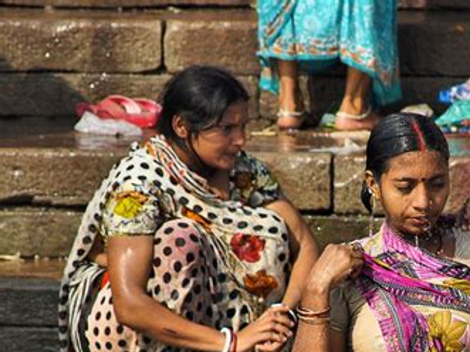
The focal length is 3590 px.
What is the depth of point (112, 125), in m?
18.781
